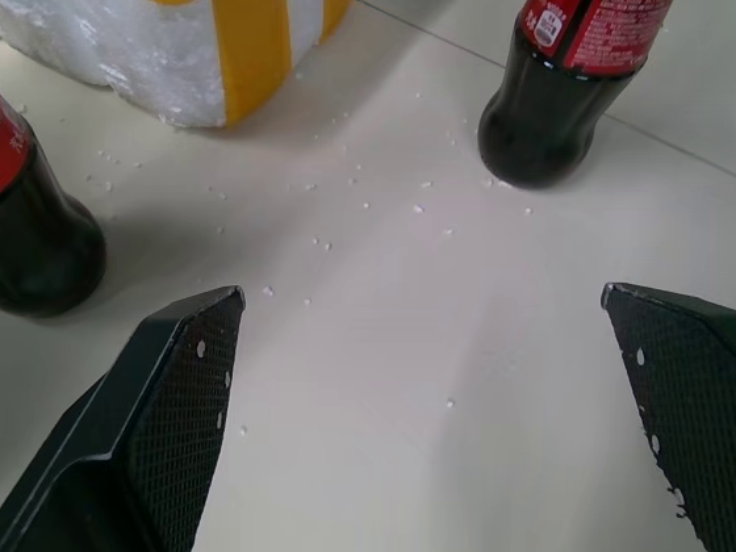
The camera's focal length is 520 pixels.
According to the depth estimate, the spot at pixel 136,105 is 279 millimeters from the camera.
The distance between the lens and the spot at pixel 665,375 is 84 millimeters.
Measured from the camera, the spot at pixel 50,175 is 192 millimeters away.
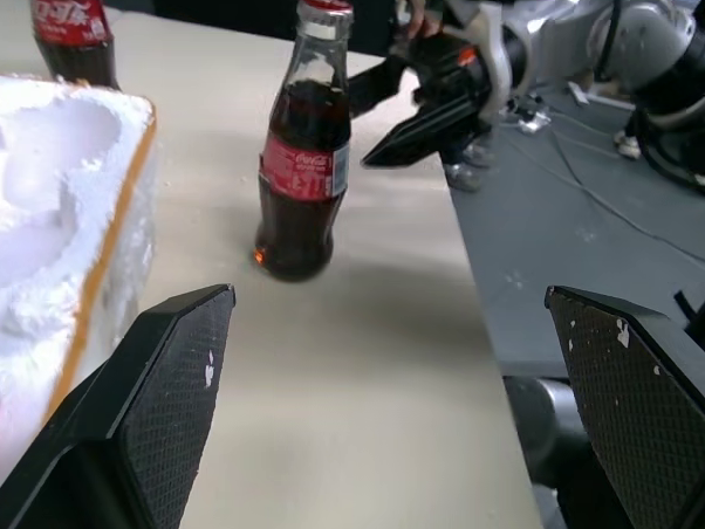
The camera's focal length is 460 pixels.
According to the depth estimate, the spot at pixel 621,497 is 77 millimeters from the camera.
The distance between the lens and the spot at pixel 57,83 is 263 millimeters.
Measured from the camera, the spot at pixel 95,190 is 209 millimeters away.
